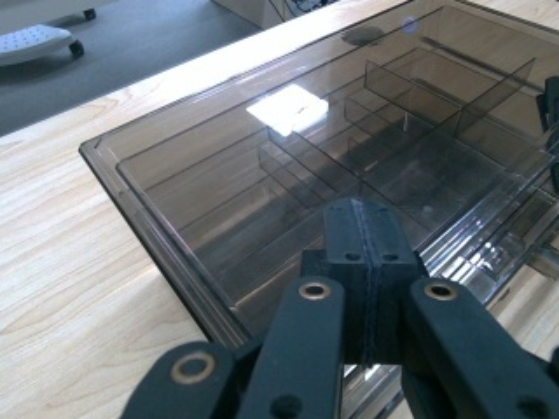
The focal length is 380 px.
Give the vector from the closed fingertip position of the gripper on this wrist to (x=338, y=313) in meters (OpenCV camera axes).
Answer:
(-0.011, 0.010, -0.047)

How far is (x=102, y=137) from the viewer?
0.16m

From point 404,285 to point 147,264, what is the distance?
0.19 meters

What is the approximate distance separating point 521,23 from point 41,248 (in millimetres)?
318

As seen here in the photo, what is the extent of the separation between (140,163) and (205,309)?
0.09 m

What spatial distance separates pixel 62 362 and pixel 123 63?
1533 mm

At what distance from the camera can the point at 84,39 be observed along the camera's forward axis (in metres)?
1.65

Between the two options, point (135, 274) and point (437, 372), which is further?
point (135, 274)

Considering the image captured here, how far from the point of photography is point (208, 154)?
0.646 feet

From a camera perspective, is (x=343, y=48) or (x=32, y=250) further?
(x=32, y=250)

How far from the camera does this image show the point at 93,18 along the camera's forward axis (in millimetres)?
1770

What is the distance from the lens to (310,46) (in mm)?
201

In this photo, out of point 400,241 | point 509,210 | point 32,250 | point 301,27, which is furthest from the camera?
point 301,27

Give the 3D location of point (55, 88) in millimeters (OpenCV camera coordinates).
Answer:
(-799, -435, 1433)

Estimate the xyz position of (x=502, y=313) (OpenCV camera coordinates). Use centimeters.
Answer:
(12.4, 5.8, 20.0)

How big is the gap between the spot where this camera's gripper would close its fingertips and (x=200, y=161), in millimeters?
108

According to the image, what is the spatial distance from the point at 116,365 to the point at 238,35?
5.326 ft

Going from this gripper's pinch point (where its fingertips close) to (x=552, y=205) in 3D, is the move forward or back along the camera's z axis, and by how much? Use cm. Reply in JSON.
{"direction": "forward", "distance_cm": 2.7}

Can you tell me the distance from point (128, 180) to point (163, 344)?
105mm

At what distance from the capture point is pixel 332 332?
0.197 feet

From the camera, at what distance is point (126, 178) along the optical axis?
142 mm

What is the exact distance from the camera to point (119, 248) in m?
0.25

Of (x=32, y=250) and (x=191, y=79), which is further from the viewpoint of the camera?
(x=191, y=79)

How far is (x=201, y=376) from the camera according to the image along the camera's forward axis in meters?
0.06

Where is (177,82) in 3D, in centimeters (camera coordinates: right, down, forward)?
(-9.6, -12.0, 36.9)

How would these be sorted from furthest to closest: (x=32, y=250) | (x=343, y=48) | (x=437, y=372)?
(x=32, y=250) → (x=343, y=48) → (x=437, y=372)

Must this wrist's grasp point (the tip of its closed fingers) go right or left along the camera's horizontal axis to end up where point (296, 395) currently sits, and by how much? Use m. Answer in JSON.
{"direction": "left", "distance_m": 0.019}
